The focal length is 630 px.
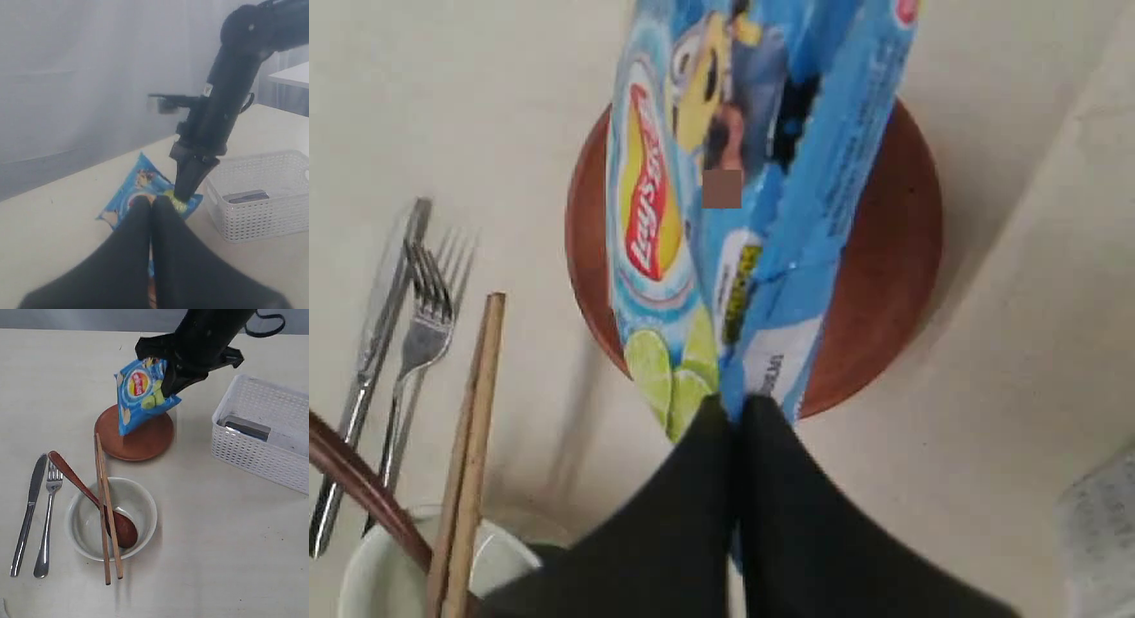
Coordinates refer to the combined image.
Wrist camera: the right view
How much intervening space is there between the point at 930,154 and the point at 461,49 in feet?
0.707

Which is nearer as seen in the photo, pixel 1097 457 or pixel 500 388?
pixel 1097 457

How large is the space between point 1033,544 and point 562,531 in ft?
0.615

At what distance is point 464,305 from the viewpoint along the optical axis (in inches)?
11.78

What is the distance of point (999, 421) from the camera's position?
0.733 ft

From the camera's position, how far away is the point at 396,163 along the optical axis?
30.9cm

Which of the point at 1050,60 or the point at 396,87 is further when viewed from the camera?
the point at 396,87

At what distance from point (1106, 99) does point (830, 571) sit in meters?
0.204

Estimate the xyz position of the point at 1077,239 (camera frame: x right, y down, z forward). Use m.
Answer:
(0.117, -0.015, 0.211)

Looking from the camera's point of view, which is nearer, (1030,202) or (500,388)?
(1030,202)

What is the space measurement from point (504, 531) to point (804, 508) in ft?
0.649

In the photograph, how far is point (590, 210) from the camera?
0.253 m

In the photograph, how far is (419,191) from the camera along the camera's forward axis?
30.5 centimetres

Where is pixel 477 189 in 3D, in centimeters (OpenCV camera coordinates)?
(-11.2, -4.5, 29.4)

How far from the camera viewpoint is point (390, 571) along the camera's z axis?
286 mm

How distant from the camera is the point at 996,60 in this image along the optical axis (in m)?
0.218

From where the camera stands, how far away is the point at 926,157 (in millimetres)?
213

